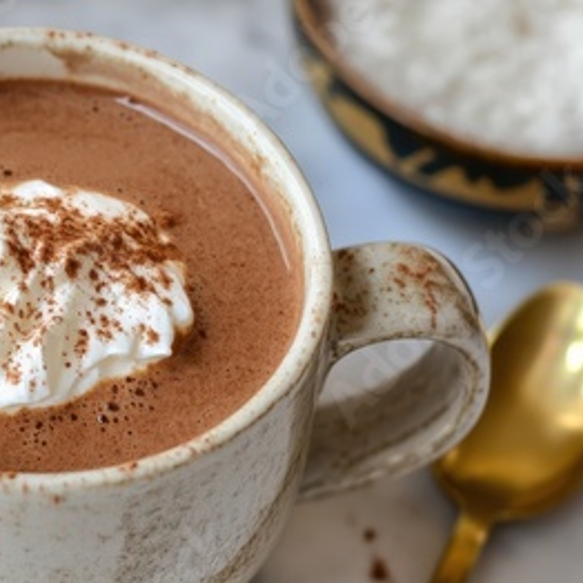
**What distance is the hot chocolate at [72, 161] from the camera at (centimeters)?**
36.2cm.

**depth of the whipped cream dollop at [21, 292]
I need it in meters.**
I'd say 0.327m.

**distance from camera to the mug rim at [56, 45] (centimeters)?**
Looks like 36.2cm.

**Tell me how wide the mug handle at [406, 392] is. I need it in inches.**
Somewhere near 1.1in.

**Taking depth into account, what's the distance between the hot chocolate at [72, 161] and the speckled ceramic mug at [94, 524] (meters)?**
approx 0.077m

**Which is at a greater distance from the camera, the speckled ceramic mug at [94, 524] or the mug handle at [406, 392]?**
The mug handle is further.

